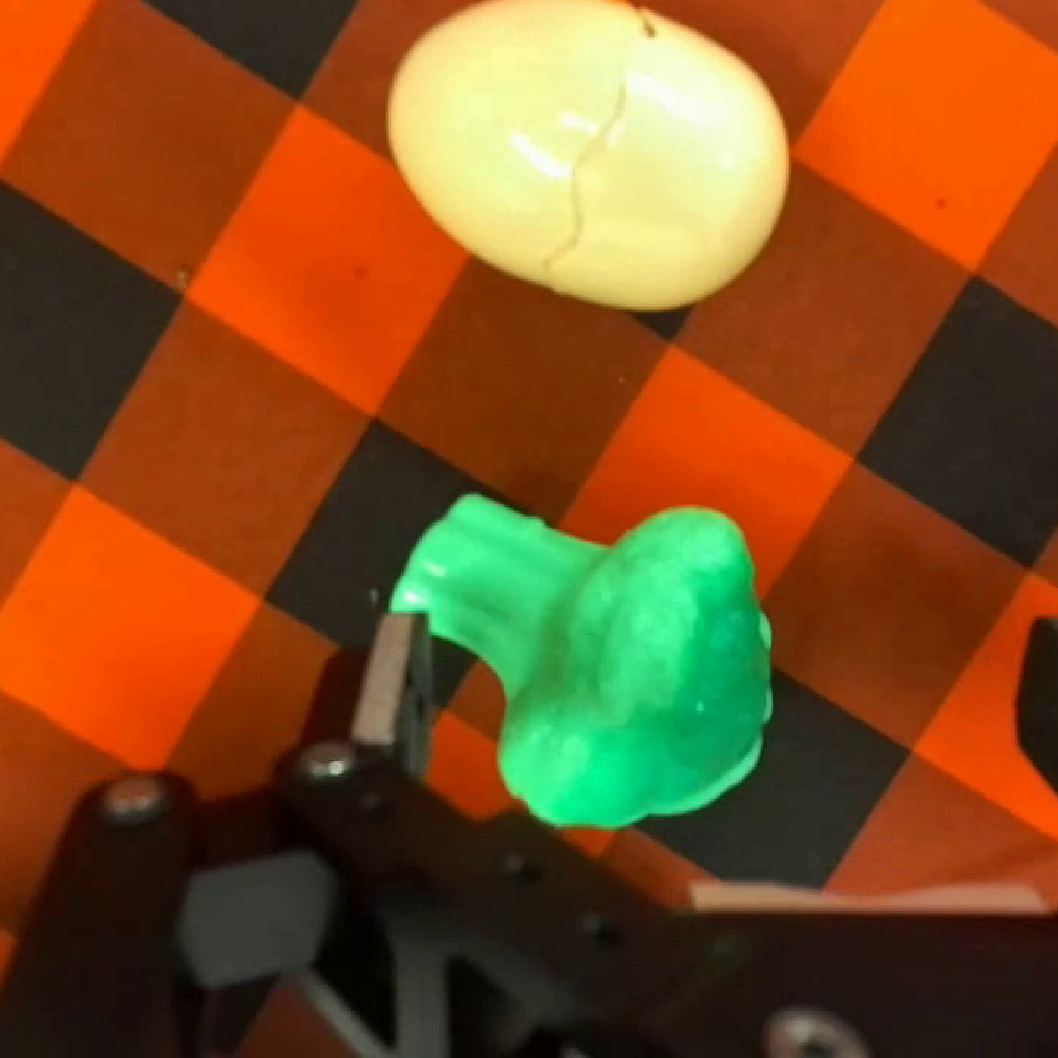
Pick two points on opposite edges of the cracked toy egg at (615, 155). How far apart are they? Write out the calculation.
Actual size ≈ 6.3 cm
Edge pixels: (396, 72), (776, 216)
Size in pixels = √((776 − 396)² + (216 − 72)²) = 406 px
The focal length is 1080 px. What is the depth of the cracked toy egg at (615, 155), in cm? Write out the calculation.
Depth = focal length × actual size / size in pixels = 1080 × 6.3 / 406 = 16.8 cm
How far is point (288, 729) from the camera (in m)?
0.21
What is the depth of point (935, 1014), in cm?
8.5
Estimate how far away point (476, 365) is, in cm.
20.2
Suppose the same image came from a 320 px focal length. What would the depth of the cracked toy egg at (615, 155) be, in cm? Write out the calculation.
Depth = focal length × actual size / size in pixels = 320 × 6.3 / 406 = 5.0 cm
